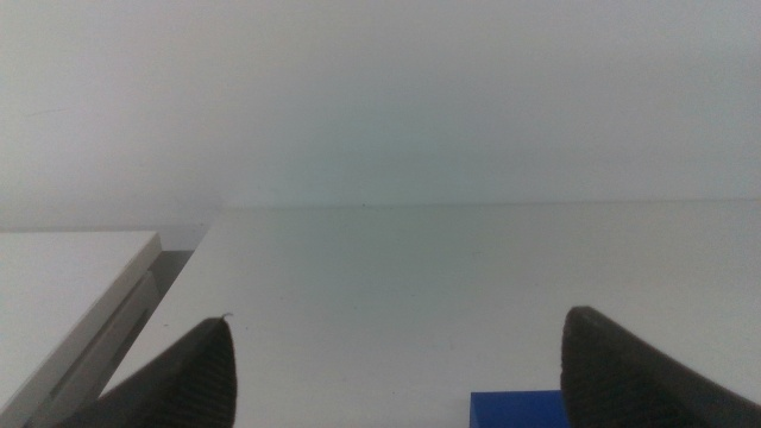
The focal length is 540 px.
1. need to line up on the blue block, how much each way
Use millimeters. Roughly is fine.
Right 80 millimetres, down 135 millimetres
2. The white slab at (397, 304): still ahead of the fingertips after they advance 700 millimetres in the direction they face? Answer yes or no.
No
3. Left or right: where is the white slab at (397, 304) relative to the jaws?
Right
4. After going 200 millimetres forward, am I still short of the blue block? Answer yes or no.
No
